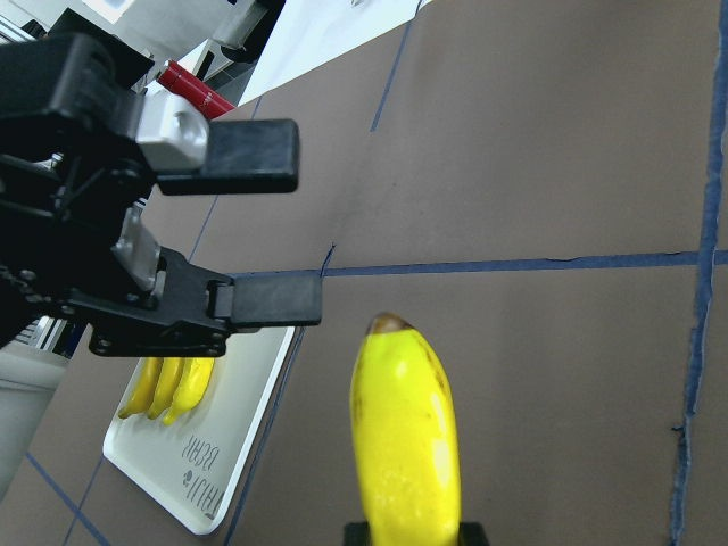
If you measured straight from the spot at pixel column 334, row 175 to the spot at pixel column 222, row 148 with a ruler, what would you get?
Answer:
56.9 centimeters
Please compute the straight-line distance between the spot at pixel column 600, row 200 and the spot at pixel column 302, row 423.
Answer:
35.1 centimeters
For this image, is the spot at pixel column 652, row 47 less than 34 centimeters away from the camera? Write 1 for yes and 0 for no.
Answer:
0
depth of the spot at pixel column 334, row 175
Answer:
71.4 centimeters
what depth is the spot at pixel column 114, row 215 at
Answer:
16.8 centimeters
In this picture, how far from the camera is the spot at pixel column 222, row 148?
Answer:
15.3 centimeters
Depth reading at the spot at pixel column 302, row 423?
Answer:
54.1 centimeters
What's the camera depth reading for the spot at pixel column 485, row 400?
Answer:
40.4 centimeters
